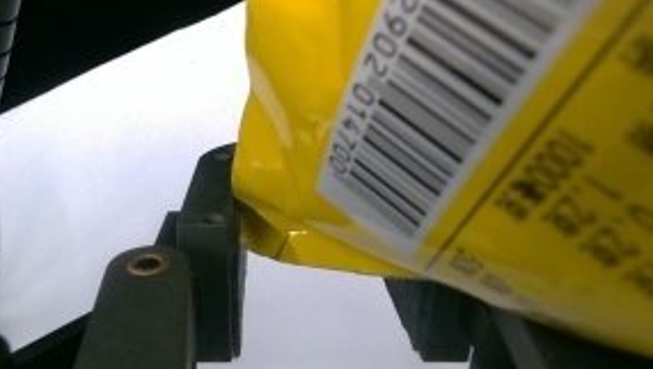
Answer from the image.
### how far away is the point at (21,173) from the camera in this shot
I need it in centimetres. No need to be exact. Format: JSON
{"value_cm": 33}

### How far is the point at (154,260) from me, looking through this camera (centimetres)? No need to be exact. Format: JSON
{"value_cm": 7}

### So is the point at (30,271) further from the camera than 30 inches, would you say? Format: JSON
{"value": false}

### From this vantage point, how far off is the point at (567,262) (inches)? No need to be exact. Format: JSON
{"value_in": 2}

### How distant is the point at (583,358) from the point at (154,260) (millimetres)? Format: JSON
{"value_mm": 55}

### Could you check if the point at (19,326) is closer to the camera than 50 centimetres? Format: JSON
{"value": true}

